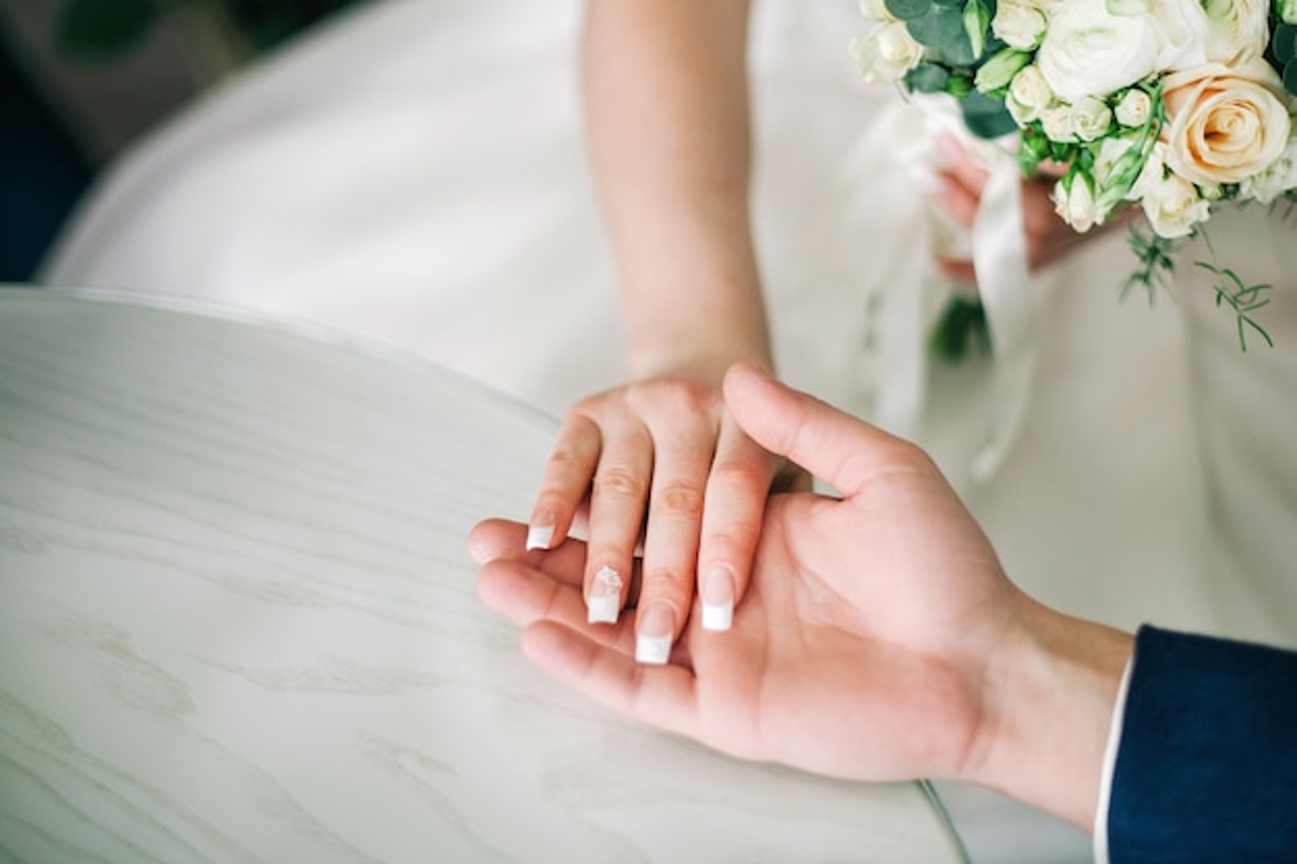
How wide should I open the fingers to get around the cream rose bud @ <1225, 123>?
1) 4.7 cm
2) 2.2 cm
1

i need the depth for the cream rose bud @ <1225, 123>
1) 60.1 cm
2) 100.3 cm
1

